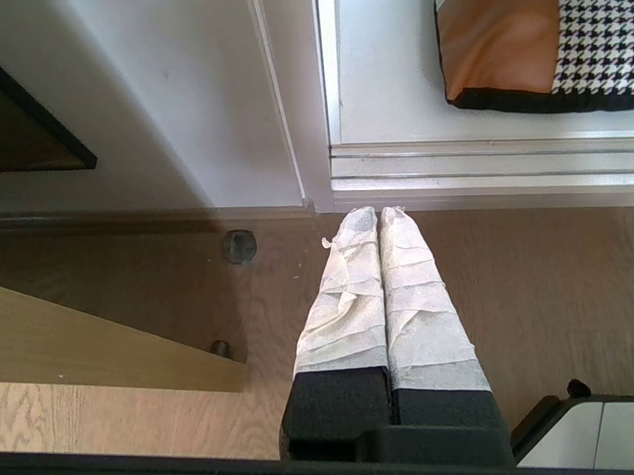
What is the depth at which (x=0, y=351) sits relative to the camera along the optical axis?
0.711ft

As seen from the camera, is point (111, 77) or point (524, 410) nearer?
point (111, 77)

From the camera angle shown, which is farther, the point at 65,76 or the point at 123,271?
the point at 123,271

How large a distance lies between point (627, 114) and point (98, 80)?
32.51 inches

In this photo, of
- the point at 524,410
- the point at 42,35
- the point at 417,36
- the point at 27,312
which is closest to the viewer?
the point at 27,312

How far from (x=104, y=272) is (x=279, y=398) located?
388 millimetres

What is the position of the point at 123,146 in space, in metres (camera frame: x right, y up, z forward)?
(-0.245, 0.116, 0.558)

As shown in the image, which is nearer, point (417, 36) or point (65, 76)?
point (65, 76)

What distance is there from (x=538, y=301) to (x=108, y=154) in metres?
0.699

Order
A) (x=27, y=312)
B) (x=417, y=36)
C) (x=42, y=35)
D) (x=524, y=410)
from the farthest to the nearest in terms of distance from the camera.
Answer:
(x=417, y=36)
(x=524, y=410)
(x=42, y=35)
(x=27, y=312)

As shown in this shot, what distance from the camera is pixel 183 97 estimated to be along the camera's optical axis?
47.3cm

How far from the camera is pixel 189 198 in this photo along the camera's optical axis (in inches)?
27.44

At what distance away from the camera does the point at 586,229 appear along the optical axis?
753 mm

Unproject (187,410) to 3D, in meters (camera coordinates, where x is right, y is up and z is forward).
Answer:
(-0.205, -0.276, 0.688)

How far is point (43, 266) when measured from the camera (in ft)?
2.624

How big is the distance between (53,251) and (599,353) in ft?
3.179

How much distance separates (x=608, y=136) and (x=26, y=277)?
1068 millimetres

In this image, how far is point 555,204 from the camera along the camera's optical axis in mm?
762

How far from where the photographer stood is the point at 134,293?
30.31 inches

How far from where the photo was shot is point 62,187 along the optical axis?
65.7 cm

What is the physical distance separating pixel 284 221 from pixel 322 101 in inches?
12.08

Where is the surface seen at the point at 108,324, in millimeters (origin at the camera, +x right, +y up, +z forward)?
(-143, -60, 300)

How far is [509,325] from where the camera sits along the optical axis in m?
0.706
